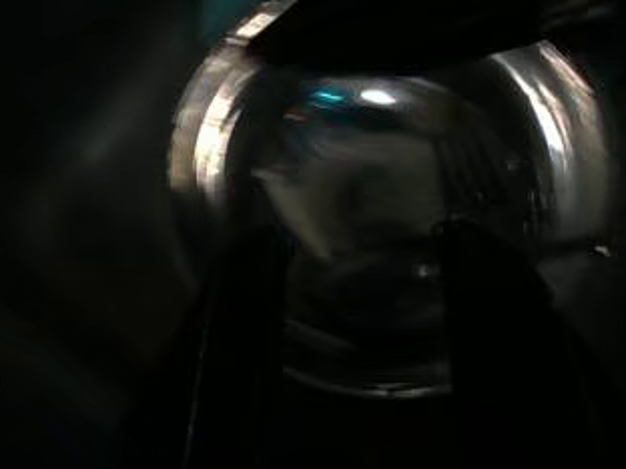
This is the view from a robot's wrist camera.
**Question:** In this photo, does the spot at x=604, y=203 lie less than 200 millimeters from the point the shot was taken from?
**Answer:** No.

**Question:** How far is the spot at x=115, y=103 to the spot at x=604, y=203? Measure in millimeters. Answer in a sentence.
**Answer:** Taking depth into account, the spot at x=115, y=103 and the spot at x=604, y=203 are 216 millimeters apart.

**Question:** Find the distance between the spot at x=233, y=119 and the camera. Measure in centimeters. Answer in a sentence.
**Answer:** Relative to the camera, the spot at x=233, y=119 sits at a depth of 31 centimeters.

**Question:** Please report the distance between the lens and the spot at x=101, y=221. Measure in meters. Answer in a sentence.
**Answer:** Looking through the camera, the spot at x=101, y=221 is about 0.36 meters away.

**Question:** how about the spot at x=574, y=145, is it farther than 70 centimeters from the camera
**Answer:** No.

